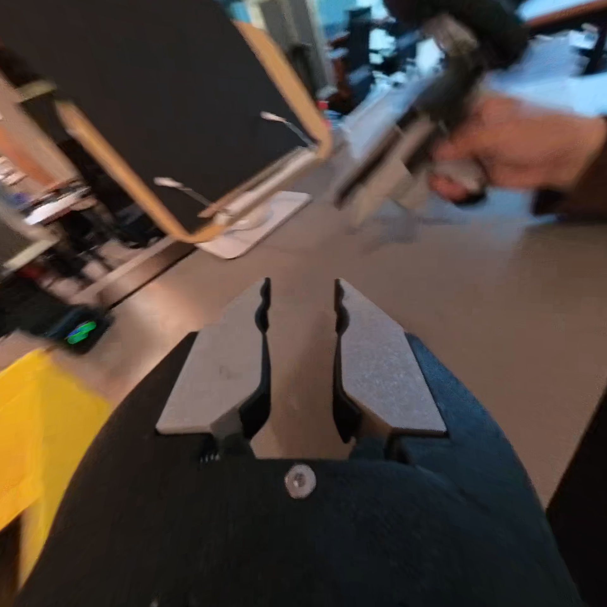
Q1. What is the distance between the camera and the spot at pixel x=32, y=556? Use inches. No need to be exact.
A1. It's roughly 5 in from the lens.

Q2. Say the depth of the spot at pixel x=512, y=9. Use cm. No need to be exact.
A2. Maybe 19 cm.

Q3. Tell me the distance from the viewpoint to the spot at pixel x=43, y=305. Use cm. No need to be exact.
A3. It's about 40 cm away.

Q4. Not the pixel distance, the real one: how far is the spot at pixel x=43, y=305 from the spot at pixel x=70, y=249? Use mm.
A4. It's about 2681 mm.

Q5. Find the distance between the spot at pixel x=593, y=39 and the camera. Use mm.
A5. Around 1115 mm.

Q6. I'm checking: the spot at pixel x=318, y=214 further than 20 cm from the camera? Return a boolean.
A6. True

